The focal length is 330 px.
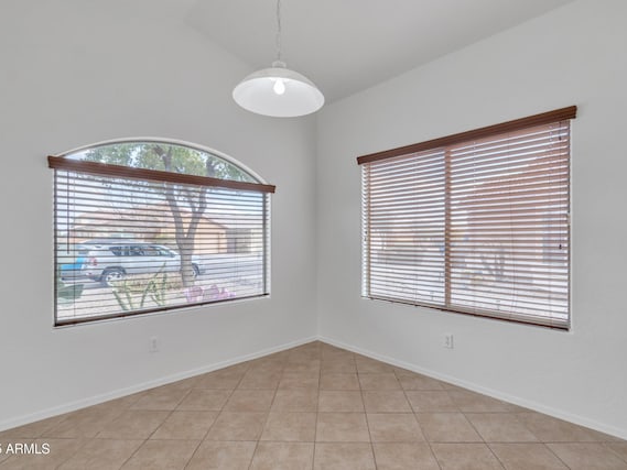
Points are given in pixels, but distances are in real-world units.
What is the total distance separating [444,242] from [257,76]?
211 cm

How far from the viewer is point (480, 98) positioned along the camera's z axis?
8.76 ft

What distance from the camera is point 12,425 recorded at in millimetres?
2298

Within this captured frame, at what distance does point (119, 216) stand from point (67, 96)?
95cm

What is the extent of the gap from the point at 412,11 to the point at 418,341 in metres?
2.80

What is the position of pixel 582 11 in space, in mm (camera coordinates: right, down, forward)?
(1802, -1498, 2161)

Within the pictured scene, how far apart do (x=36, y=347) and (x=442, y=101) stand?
3.72 m

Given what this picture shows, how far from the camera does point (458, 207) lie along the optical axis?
2827mm

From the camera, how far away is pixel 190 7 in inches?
113

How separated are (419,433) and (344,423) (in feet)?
1.64

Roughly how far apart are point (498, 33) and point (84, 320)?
12.9 feet

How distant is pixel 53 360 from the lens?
2.46 m

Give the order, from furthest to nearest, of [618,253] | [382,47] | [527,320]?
[382,47], [527,320], [618,253]

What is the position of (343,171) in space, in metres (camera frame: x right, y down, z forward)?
(0.35, -0.74, 3.83)

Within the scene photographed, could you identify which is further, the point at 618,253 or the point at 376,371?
the point at 376,371

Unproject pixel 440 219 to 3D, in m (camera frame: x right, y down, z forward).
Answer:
(1.15, -0.14, 2.97)

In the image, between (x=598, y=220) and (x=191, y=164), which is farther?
(x=191, y=164)

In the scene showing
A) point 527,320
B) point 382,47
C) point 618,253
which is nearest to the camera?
point 618,253

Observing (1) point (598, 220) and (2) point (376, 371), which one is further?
(2) point (376, 371)

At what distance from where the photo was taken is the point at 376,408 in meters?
2.47

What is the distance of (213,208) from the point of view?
335cm

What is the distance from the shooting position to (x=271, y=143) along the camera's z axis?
3.72 meters

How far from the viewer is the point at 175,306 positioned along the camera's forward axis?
3.10 meters
